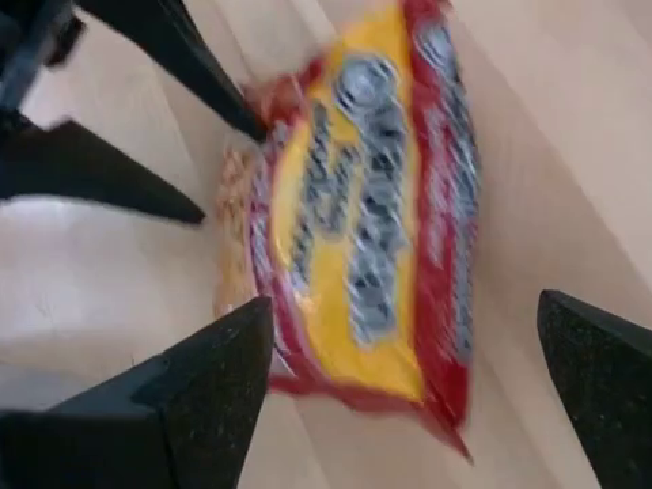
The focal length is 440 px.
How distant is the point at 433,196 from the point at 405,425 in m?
0.095

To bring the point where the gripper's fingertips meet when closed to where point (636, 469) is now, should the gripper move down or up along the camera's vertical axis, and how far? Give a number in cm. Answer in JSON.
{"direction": "down", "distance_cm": 1.9}

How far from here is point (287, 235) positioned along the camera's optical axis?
147 mm

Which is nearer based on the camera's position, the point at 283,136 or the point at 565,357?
the point at 565,357

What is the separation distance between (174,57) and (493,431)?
0.176m

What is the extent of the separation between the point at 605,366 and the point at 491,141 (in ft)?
0.364

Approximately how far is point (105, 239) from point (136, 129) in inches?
2.49

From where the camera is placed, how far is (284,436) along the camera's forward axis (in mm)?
190

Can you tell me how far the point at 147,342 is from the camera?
229 mm

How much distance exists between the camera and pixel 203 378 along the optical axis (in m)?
0.070

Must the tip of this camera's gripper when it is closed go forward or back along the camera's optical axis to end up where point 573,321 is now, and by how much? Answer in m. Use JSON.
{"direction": "back", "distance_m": 0.023}

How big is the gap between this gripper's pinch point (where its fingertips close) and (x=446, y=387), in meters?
0.026

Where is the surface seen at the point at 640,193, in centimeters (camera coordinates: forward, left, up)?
(14.2, -10.9, 1.8)

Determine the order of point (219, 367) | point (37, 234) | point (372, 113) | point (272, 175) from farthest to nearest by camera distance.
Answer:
1. point (37, 234)
2. point (272, 175)
3. point (372, 113)
4. point (219, 367)

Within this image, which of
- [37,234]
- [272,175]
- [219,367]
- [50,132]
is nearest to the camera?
[219,367]

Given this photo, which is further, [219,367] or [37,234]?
[37,234]

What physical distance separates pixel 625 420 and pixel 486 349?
88mm

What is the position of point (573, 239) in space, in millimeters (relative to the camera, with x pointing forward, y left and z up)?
(150, -89, 2)

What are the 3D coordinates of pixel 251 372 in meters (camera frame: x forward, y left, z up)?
(0.089, 0.014, -0.025)

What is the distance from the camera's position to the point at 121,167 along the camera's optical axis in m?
0.191

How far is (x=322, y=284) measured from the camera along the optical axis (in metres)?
0.134

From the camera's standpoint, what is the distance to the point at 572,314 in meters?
0.086

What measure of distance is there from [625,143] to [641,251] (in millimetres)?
39

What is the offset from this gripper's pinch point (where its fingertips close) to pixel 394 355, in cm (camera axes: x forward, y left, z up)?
(1.4, 0.1, -1.2)

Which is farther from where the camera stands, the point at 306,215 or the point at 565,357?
the point at 306,215

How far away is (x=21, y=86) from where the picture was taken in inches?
6.75

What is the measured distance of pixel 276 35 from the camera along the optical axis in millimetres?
218
